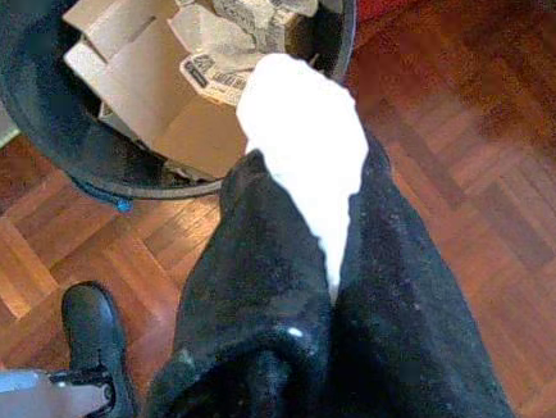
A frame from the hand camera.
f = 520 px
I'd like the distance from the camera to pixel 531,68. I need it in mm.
659
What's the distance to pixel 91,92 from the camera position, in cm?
54.1
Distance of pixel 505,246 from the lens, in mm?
670
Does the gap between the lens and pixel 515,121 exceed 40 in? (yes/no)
no
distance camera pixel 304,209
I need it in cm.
6.4
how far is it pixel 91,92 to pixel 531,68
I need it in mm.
546
